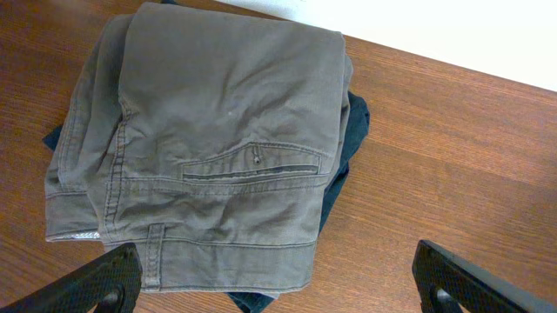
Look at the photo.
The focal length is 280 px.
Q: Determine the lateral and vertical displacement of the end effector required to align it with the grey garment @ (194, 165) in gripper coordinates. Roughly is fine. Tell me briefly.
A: It's 8 cm left and 5 cm down.
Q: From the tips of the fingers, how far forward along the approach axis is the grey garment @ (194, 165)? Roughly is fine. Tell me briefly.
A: 16 cm forward.
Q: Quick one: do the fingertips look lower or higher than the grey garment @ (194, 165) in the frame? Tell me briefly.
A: In the frame, the fingertips appear lower than the grey garment @ (194, 165).
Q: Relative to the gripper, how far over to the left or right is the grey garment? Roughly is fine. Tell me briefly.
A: About 8 cm left, I think.
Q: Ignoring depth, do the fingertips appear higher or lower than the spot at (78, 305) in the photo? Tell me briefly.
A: In the photo, the fingertips appear higher than the spot at (78, 305).
